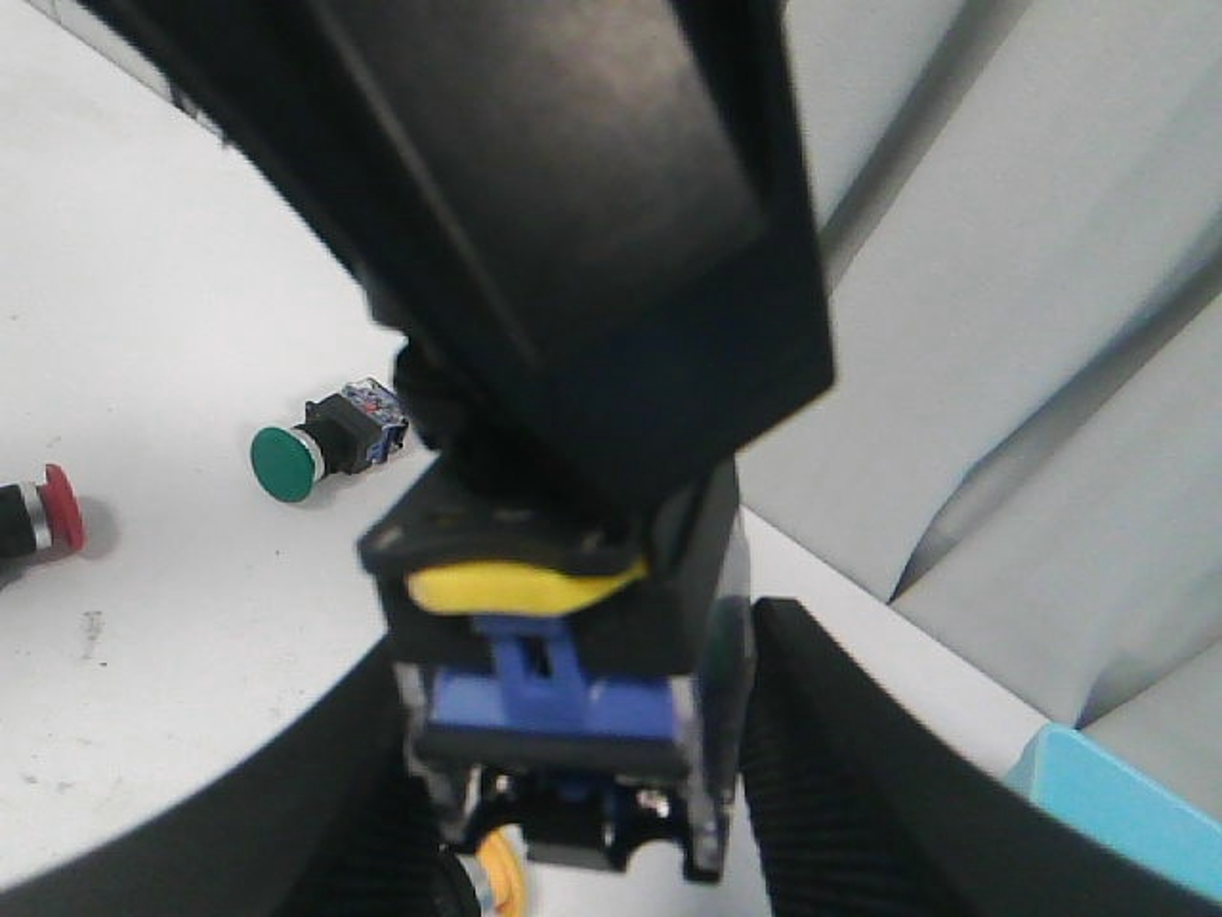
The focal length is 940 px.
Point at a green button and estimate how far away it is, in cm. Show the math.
Position in the image: (281, 463)
Edges: (254, 436), (310, 491)
Apparent size = sqrt((310 - 254)**2 + (491 - 436)**2) = 78 px
True size ~ 3.7 cm
Distance from the camera = focal length * true size / apparent size = 940 * 3.7 / 78 = 44.6 cm
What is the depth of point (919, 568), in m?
0.536
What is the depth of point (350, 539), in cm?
45.6
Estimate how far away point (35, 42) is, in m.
0.670
